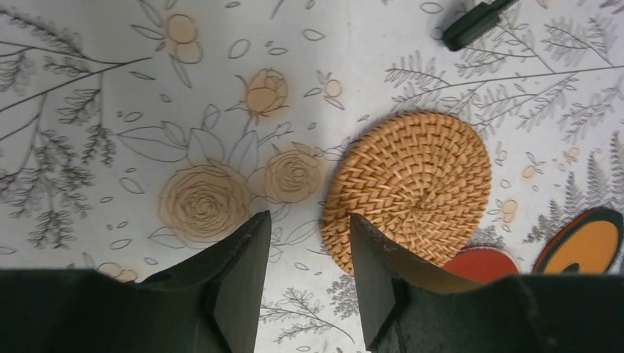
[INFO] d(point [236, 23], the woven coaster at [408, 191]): 0.110 m
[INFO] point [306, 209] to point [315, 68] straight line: 0.065 m
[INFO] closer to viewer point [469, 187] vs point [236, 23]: Point [236, 23]
